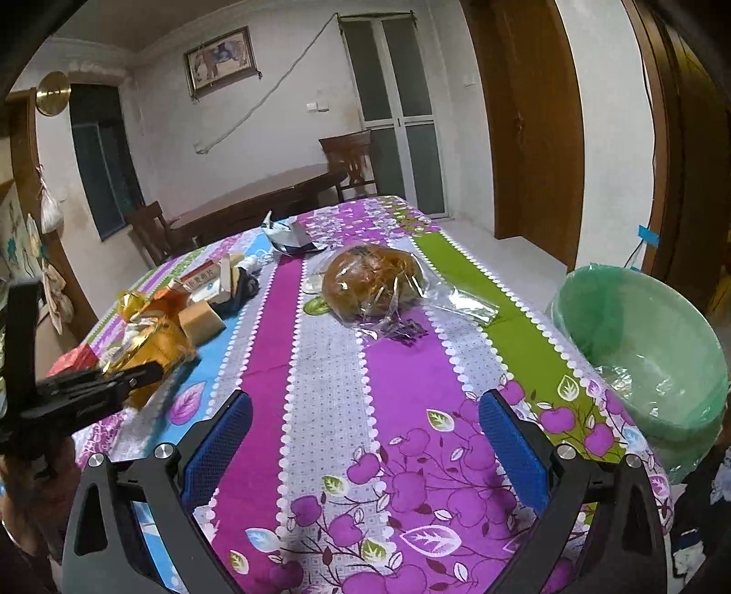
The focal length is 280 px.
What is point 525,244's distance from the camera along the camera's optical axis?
1889 mm

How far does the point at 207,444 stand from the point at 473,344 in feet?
0.59

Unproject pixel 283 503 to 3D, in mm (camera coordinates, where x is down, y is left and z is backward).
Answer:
(103, 43, -121)

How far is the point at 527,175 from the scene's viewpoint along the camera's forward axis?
5.249ft

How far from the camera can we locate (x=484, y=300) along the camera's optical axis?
0.23m

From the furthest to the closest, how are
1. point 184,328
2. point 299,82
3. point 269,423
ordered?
point 299,82 > point 184,328 > point 269,423

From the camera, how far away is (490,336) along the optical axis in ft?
0.64

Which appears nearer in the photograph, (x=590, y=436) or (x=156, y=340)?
(x=590, y=436)

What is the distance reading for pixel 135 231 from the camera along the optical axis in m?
1.56

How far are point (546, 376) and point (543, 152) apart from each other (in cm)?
190.5

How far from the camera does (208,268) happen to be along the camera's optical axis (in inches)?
13.04

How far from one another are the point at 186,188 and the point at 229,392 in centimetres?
263.4

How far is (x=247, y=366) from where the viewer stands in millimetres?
222

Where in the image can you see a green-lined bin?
(640,347)

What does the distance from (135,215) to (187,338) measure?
207.5cm

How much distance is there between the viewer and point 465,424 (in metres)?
0.14

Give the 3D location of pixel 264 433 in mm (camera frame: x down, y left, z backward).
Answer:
(78, 64, -163)

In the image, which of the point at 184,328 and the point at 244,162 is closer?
the point at 184,328
